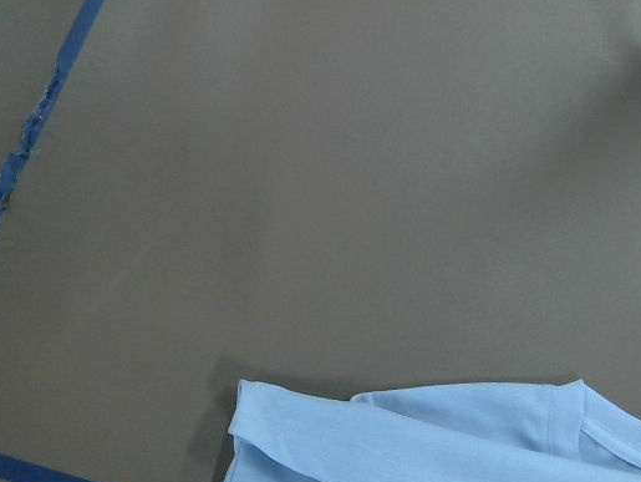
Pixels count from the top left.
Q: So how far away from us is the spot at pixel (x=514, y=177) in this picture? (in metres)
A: about 0.356 metres
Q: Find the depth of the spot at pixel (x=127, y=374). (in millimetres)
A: about 279 millimetres
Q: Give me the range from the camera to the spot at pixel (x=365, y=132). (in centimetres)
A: about 34.4 centimetres
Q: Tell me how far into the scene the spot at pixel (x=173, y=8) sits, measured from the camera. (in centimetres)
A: about 34.1 centimetres
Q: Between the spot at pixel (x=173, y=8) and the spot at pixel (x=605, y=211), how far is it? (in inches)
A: about 11.3 inches
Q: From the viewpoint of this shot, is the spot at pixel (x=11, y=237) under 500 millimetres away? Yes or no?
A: yes
